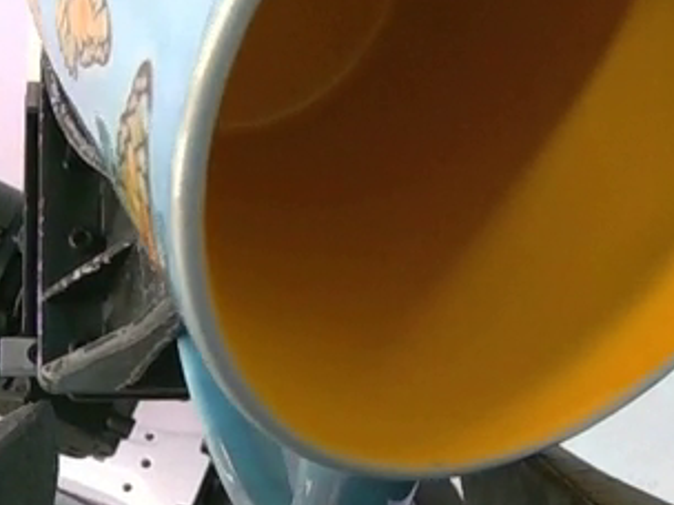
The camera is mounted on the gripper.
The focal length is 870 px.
Operator: Along the viewing direction, how far away is the surface at x=537, y=490? No need to be exact.
Robot: 107 millimetres or so.
Operator: How far is the surface at x=480, y=428 from where the picture was taken? No need to be exact.
Robot: About 112 millimetres from the camera.
Operator: distance camera the surface at x=264, y=34
No need to be exact.
Robot: Around 172 millimetres.
Operator: Find the difference in distance from the camera, the surface at x=74, y=253 versus the surface at x=584, y=501. No need to be exact.
Robot: Close to 128 millimetres.
